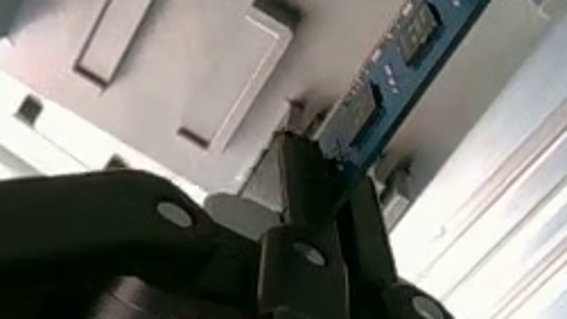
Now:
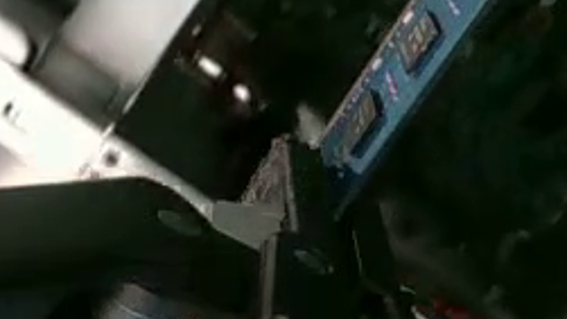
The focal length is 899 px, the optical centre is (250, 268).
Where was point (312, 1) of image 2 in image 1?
out of view
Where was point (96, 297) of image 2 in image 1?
on the gripper
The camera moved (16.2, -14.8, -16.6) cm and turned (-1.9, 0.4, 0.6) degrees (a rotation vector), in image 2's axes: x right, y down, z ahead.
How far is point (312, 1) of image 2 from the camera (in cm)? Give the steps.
In image 1: out of view, so can't triangulate
Depth ≈ 35.0 cm
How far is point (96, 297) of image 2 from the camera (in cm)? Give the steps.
In image 1: it moves with the camera, so can't triangulate
Depth ≈ 10.8 cm
